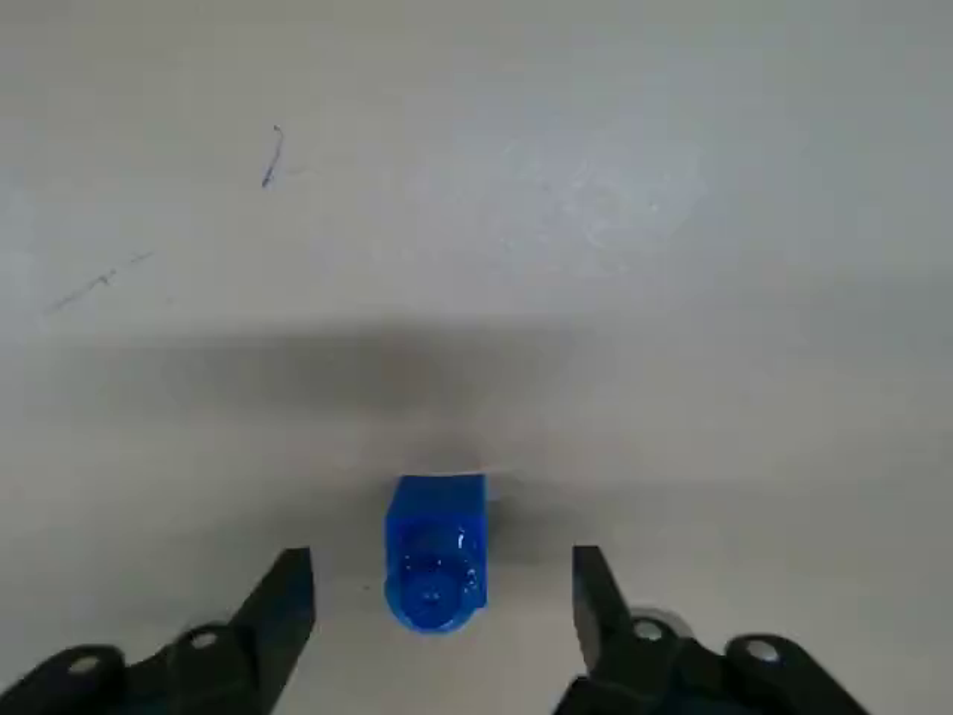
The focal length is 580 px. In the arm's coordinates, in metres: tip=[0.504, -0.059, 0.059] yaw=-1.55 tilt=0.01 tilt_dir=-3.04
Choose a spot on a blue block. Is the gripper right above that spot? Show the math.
Blue block: at (435, 587)
Going straight down, the gripper lands at: (446, 562)
Offset right in the image: about -0.003 m
Offset up in the image: about -0.005 m
Image right, in the arm's axes = (cos(yaw), sin(yaw)) = (cos(-1.55), sin(-1.55)) = (0.021, -1.000)
Image up, in the arm's axes = (-sin(yaw), cos(yaw)) = (1.000, 0.021)
Move = offset right * image right + offset up * image up = -0.003 * (0.021, -1.000) + (-0.005) * (1.000, 0.021) = (-0.005, 0.003) m
Target = tip + move = (0.504, -0.059) + (-0.005, 0.003) = (0.499, -0.056) m
Distance to move = sqrt((-0.005)^2 + 0.003^2) = 0.006 m
Lined up (within 0.02 m)? 0.006 < 0.02, so yes
